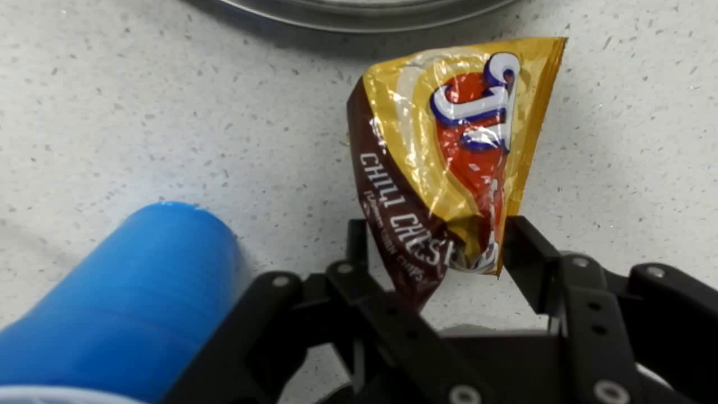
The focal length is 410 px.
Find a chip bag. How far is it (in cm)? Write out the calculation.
Pixel: (443, 157)
Edge pixels: (452, 47), (480, 273)
Apparent size = sqrt((480 - 452)**2 + (273 - 47)**2) = 228 px
Real size ~ 7.8 cm
Distance = focal length * real size / apparent size = 410 * 7.8 / 228 = 14.0 cm
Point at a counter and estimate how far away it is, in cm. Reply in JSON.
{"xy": [139, 118], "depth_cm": 18.2}
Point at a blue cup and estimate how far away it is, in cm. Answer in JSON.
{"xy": [139, 297], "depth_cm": 13.0}
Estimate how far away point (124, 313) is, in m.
0.121
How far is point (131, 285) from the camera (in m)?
0.133
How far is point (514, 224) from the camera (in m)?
0.159
